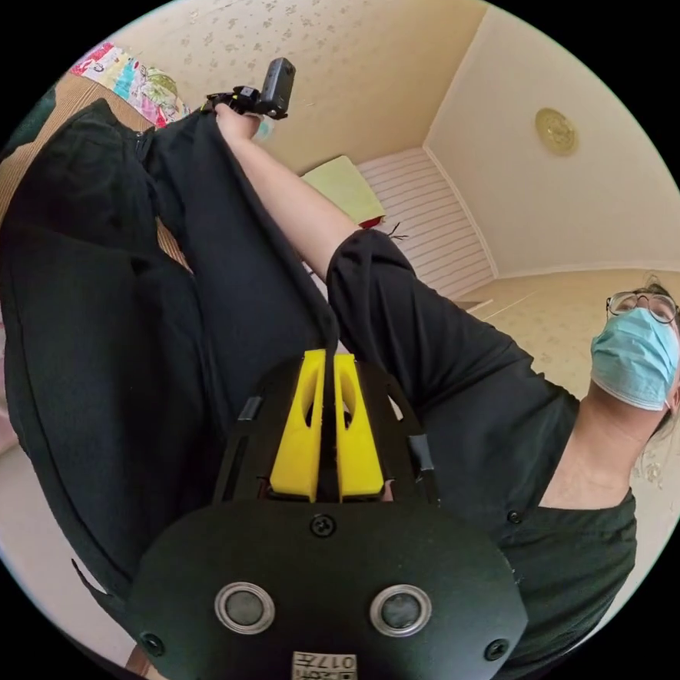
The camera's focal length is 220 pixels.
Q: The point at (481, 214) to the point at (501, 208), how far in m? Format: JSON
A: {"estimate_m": 0.56}
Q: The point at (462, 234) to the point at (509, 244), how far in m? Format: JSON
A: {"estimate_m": 0.91}
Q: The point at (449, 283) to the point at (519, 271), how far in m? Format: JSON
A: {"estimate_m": 1.32}
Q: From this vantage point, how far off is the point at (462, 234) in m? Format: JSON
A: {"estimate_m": 3.46}
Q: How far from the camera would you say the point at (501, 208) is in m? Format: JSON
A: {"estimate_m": 2.55}
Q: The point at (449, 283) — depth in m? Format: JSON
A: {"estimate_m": 3.66}
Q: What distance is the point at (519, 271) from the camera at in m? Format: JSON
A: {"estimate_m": 2.88}
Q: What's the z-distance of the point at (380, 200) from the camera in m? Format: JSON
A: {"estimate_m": 3.33}
